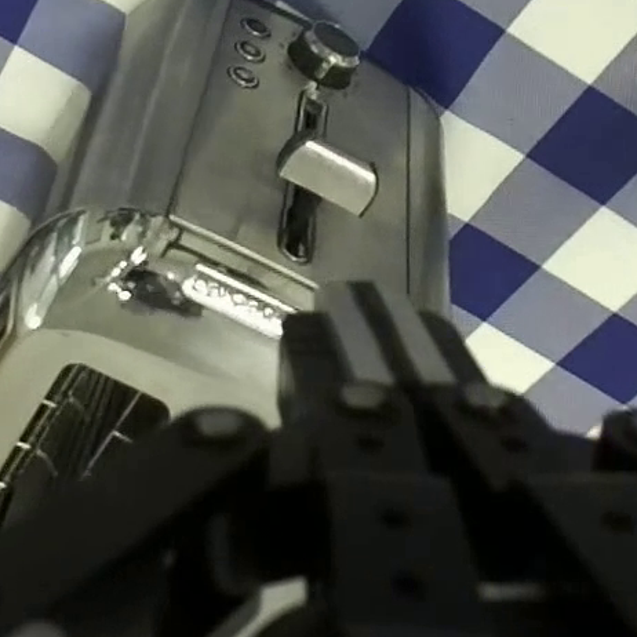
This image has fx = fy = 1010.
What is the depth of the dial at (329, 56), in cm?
37.5
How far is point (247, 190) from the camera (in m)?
0.31
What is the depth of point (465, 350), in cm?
14.5
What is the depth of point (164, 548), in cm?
10.3
